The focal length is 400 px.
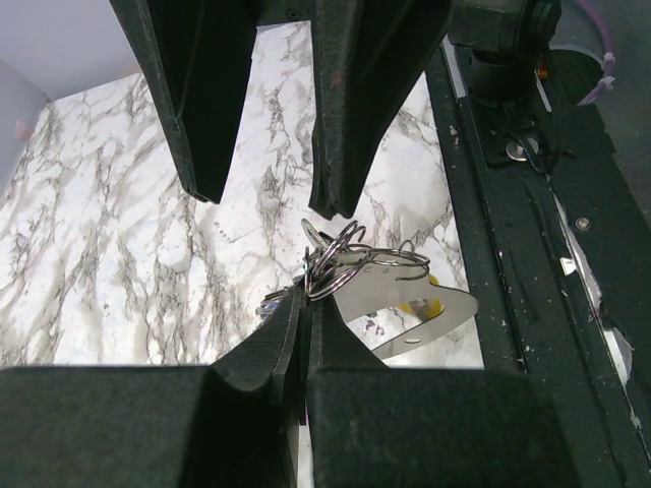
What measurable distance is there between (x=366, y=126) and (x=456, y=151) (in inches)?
13.87

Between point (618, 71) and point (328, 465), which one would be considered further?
point (618, 71)

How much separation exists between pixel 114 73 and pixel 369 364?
2.845 ft

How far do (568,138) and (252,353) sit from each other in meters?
0.422

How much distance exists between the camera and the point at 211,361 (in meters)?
0.404

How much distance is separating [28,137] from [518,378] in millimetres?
940

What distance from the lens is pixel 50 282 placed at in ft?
1.746

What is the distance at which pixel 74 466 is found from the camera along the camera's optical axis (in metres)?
0.029

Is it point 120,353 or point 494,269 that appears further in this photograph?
point 120,353

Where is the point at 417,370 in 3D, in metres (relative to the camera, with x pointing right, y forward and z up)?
(0.008, 0.034, -0.010)

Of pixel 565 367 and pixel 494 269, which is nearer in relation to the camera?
pixel 565 367

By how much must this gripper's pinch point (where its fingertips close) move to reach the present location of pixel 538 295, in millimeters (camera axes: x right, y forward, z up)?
(187, 192, -21)

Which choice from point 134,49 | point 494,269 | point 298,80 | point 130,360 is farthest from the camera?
point 298,80

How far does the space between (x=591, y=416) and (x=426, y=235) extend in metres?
0.198

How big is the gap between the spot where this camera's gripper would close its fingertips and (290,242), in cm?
29.7

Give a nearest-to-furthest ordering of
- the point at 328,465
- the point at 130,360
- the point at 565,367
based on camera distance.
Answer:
the point at 328,465 → the point at 565,367 → the point at 130,360

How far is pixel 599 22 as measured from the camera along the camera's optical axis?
0.446m

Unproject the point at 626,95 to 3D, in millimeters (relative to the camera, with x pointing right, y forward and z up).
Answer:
(300, 398, 155)

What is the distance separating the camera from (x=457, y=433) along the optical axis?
0.030 meters

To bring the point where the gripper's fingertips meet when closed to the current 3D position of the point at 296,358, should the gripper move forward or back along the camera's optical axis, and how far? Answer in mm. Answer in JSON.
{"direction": "back", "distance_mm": 64}

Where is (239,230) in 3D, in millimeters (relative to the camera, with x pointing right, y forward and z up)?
(-106, 473, 22)

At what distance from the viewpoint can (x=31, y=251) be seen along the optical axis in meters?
0.575

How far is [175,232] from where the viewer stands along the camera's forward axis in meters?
0.503

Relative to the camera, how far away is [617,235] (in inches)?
13.37

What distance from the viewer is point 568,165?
1.255 feet

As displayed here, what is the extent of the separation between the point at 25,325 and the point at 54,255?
0.101 m

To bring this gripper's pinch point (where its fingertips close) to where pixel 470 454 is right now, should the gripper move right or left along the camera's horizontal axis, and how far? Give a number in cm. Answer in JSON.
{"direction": "right", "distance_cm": 1.7}
